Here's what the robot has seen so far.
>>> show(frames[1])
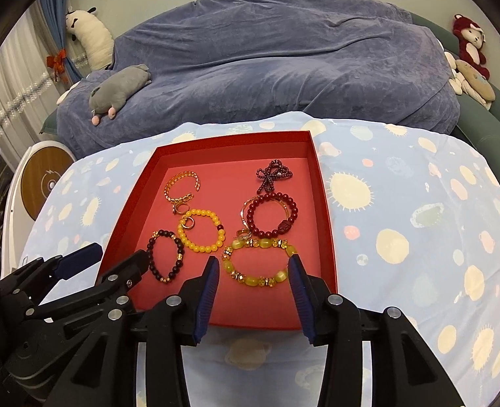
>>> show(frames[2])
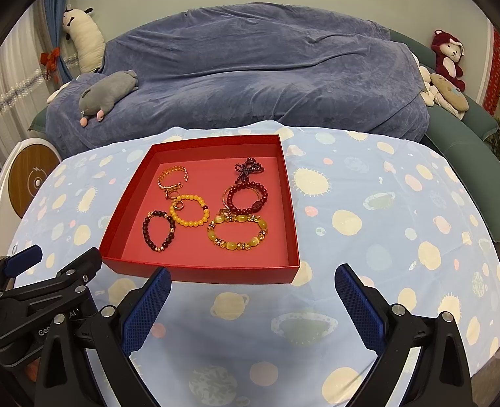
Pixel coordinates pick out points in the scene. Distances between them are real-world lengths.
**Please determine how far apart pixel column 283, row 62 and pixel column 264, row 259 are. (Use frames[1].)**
Best guess: 92.0 cm.

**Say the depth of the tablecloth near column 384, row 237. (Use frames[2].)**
It's 24.9 cm away.

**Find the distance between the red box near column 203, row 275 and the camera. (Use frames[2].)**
I'd say 20.2 cm.

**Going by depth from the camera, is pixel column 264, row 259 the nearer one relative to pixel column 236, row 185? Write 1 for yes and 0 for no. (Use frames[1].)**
1

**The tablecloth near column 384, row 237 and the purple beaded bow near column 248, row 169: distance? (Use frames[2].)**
Around 24.3 cm.

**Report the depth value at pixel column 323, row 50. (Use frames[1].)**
Roughly 80.8 cm.

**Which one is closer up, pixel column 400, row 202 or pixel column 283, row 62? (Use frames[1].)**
The closer one is pixel column 400, row 202.

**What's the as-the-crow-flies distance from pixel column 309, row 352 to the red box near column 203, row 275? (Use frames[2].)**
The distance is about 14.3 cm.

